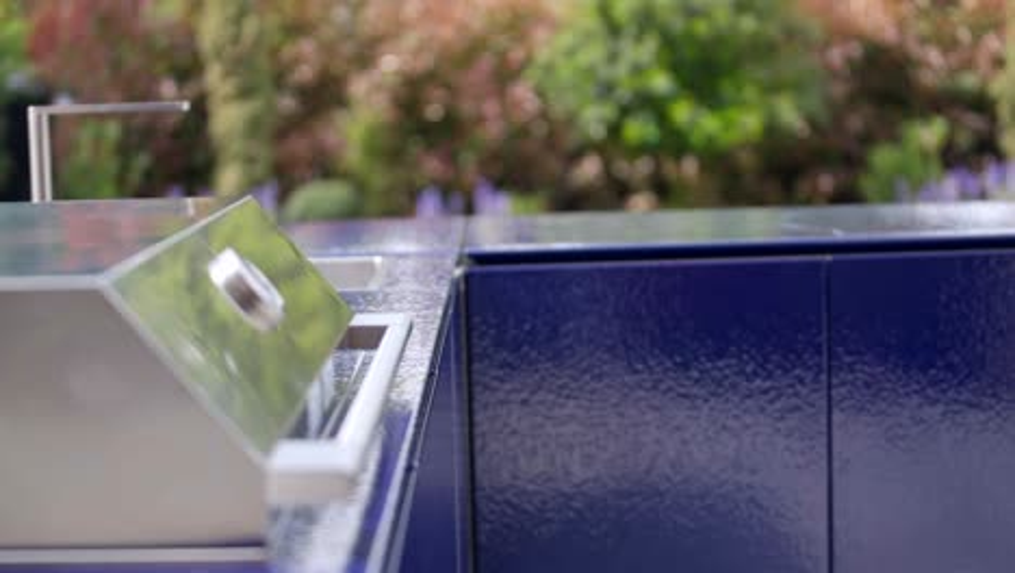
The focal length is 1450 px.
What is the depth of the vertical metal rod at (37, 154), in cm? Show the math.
Opposite edges: (33, 105), (37, 202)
True size ≈ 15.4 cm
Size in pixels = √((37 - 33)² + (202 - 105)²) = 97 px
Depth = focal length × true size / size in pixels = 1450 × 15.4 / 97 = 230.2 cm
